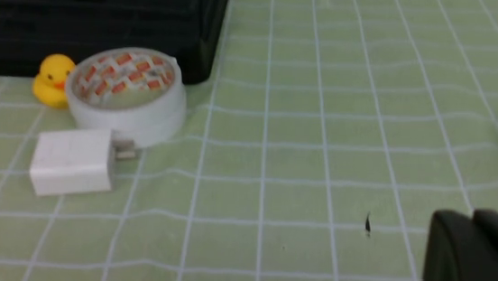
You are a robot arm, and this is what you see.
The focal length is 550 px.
In reality, the white charger block located at (72, 163) is 5.4cm wide.
From the look of it, the tape roll located at (126, 90) is 48.2cm from the camera.
